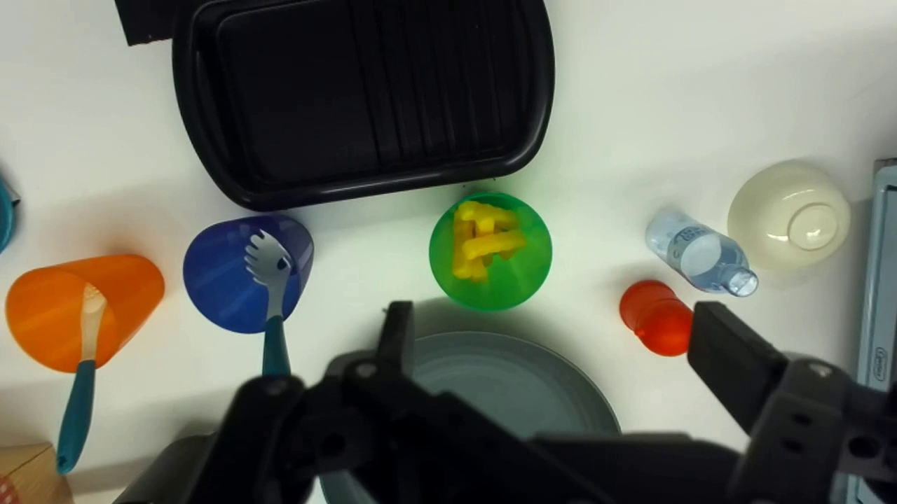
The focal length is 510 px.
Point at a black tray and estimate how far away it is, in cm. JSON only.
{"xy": [364, 99], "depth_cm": 37.4}
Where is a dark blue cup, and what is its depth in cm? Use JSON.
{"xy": [221, 283], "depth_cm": 37.0}
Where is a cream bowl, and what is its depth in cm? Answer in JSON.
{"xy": [788, 213], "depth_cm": 35.8}
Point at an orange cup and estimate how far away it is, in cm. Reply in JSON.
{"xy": [122, 302], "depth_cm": 36.0}
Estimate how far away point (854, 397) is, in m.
0.111
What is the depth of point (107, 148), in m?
0.395
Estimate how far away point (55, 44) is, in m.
0.375
